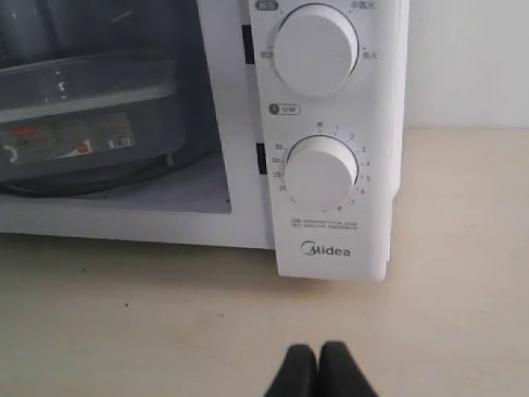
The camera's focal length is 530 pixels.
Find the true width of the dial panel at pixel (x=326, y=163). Answer: 0.046m
How far away from the viewer does the dial panel at pixel (x=326, y=163) sit? Answer: 0.324m
distance camera the container at pixel (x=75, y=114) Answer: 0.431m
